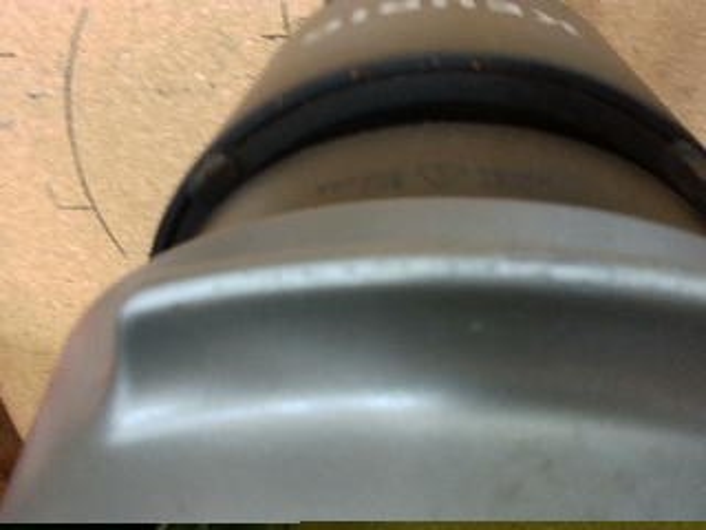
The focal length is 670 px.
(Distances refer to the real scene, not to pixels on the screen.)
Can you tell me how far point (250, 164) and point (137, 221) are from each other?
0.355 metres

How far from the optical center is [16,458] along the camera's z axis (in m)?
0.563

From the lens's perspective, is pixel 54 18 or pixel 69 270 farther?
pixel 69 270

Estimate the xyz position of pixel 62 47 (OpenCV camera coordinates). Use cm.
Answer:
(-17.2, -12.4, 38.9)

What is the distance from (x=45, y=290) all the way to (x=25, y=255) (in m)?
0.030

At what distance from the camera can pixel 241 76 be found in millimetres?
389

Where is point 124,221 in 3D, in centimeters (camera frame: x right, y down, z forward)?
(-15.8, -2.8, 44.8)

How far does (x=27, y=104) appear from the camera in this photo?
1.344 ft

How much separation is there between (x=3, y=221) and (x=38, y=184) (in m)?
0.043

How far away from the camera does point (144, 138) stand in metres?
0.414

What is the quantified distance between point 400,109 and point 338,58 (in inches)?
0.57

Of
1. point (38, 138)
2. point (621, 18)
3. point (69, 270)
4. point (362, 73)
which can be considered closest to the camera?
point (362, 73)

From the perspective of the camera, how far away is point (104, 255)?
1.518 feet

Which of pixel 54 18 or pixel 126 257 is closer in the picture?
pixel 54 18

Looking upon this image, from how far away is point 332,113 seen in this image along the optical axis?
111 millimetres

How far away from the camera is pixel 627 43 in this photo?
1.183 ft

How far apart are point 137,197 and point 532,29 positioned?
361 mm

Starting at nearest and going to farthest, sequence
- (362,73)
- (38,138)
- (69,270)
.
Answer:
1. (362,73)
2. (38,138)
3. (69,270)

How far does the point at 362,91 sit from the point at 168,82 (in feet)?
1.042

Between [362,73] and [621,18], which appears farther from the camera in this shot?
[621,18]

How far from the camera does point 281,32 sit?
0.374 meters

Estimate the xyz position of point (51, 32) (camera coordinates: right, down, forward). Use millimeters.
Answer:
(-177, -131, 385)

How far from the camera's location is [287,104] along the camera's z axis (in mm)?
110
